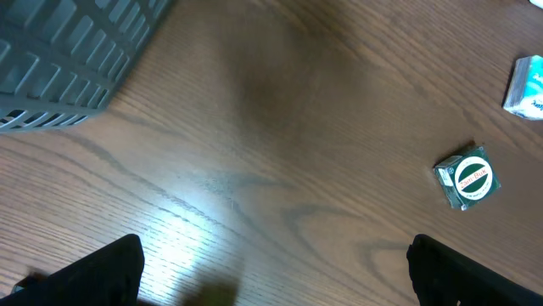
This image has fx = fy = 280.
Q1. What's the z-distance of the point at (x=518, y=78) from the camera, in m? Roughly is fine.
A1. 0.37

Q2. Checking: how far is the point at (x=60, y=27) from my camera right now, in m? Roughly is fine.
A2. 0.16

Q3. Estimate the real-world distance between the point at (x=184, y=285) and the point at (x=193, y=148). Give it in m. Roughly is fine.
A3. 0.16

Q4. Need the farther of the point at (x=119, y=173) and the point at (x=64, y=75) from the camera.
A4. point at (x=119, y=173)

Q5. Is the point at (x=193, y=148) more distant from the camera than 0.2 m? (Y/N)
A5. Y

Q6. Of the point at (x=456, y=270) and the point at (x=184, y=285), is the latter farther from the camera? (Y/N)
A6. Y

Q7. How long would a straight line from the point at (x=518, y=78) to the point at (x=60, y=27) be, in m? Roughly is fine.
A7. 0.51

